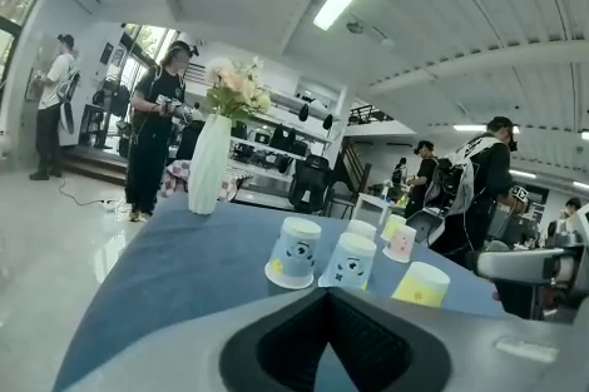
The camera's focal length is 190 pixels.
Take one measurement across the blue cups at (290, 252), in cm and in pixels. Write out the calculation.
Actual size ≈ 5.9 cm
Endpoints: (272, 250), (314, 256)
Apparent size = √((314 − 272)² + (256 − 250)²) = 42 px
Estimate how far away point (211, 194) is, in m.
0.371
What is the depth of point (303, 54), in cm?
296.1
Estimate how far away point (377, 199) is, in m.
2.508
